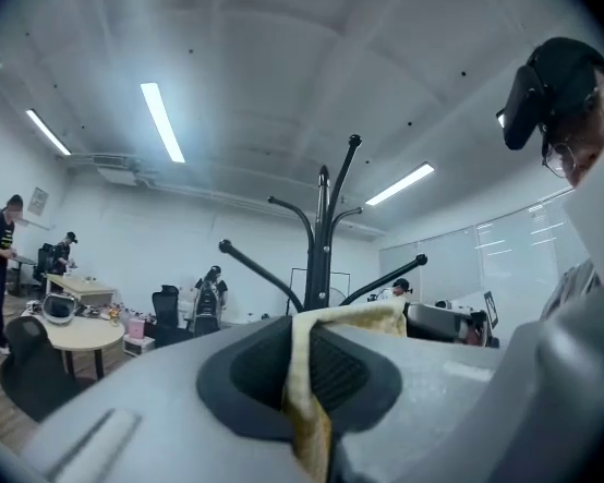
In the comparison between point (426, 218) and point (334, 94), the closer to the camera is point (334, 94).
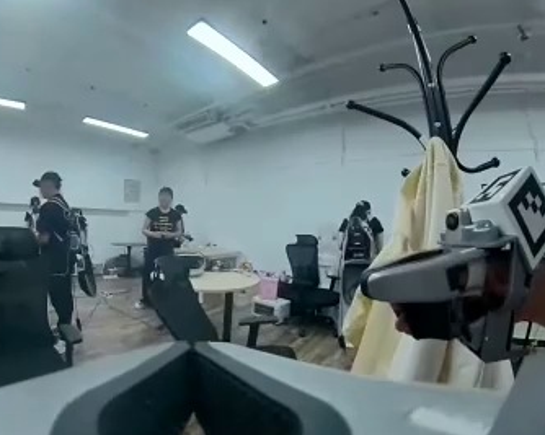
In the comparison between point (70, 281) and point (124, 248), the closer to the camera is point (70, 281).
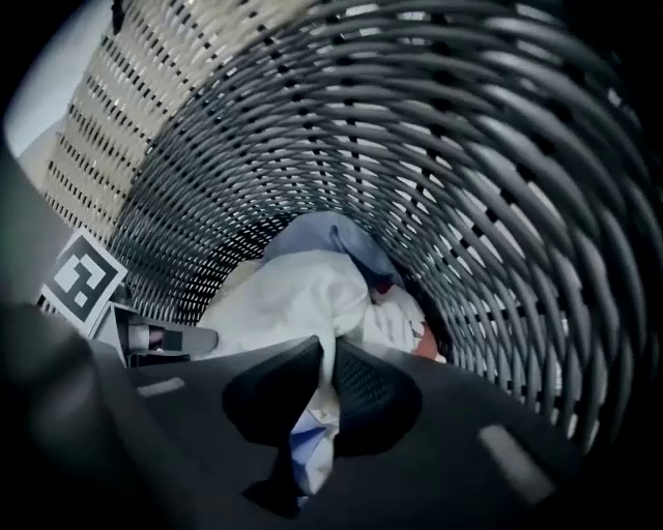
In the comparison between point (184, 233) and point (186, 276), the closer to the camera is point (184, 233).
